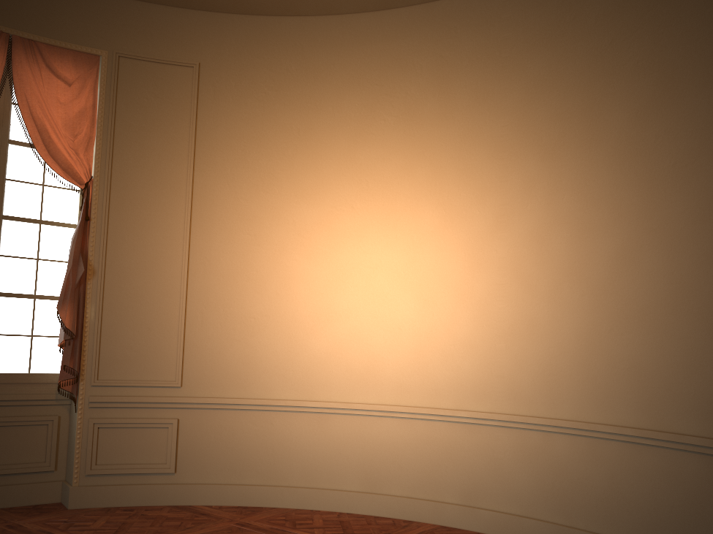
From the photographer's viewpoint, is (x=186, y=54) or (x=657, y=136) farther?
(x=186, y=54)

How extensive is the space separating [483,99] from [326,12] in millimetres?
1678

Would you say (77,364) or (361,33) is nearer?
(77,364)

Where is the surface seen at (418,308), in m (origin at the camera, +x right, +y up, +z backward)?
(0.50, -0.34, -5.23)

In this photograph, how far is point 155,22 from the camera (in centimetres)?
579

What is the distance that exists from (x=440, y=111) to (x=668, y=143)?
1.90 meters

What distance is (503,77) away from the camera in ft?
16.7

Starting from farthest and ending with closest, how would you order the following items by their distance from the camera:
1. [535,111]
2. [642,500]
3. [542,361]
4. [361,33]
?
[361,33] > [535,111] > [542,361] > [642,500]

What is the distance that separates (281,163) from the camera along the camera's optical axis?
5.73 meters

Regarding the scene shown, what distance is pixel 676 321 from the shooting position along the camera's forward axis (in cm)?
386

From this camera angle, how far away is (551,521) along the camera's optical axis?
14.4ft

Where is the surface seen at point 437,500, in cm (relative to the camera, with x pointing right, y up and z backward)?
(63, -181, -494)

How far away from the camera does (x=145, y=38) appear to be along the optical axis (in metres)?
5.75

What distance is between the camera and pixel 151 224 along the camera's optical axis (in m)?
5.58

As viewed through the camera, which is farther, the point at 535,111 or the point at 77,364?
the point at 77,364

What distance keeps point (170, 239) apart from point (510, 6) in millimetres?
3350

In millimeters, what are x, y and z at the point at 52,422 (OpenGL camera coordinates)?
(-2496, -1281, -5361)

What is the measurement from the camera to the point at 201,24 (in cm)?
587

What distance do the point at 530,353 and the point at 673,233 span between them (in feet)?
4.26

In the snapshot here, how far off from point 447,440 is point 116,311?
9.50 feet

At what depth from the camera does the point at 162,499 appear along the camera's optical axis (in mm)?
5294

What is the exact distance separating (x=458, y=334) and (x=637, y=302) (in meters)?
1.40

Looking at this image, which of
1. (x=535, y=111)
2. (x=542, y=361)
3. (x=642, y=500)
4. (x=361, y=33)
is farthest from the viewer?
(x=361, y=33)
